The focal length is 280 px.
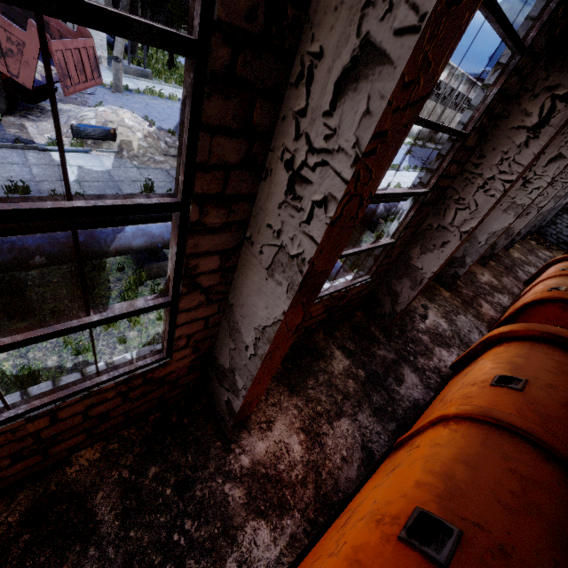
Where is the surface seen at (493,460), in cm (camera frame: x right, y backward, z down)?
(231, -312, 194)

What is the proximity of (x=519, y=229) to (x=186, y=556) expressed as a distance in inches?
580

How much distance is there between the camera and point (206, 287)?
2.93 m

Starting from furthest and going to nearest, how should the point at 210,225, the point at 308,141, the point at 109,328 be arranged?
1. the point at 109,328
2. the point at 210,225
3. the point at 308,141

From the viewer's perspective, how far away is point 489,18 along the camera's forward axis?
2.97m

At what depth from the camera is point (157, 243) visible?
6055 mm

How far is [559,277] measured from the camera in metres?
9.43

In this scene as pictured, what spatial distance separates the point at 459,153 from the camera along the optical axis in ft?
15.1

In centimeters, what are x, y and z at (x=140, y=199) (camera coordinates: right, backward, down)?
(-100, -197, -59)

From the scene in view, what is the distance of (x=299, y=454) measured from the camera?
177 inches

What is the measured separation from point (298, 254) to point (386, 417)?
4713 mm

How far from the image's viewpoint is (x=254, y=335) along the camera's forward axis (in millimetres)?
3086

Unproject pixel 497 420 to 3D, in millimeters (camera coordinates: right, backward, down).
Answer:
(2721, -3621, 1737)

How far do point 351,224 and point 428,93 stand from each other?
0.91m

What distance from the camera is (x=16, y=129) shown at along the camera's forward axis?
9516mm

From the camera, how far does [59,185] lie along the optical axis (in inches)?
319

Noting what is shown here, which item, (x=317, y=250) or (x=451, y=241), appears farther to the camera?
(x=451, y=241)

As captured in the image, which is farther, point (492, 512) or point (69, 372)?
point (69, 372)

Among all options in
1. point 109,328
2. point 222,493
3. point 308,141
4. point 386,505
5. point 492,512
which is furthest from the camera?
point 109,328

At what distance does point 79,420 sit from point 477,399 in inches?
206

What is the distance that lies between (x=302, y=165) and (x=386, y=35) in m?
0.83

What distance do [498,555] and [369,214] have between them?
10421 millimetres

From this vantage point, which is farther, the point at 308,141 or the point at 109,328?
the point at 109,328
